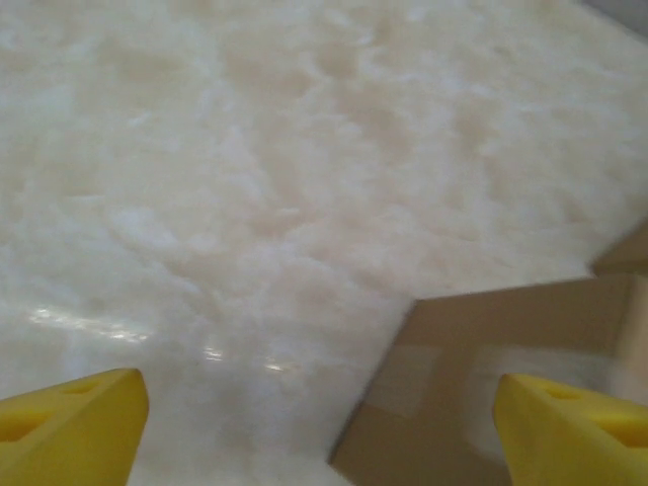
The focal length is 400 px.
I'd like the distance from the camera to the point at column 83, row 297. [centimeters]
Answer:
Approximately 23.7 cm
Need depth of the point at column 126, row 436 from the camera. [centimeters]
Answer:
Approximately 8.6 cm
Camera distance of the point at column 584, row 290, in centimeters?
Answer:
Approximately 17.0 cm
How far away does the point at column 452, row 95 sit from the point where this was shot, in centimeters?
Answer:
Approximately 35.4 cm
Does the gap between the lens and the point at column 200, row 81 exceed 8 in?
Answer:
Yep
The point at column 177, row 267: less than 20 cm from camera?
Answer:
Nope
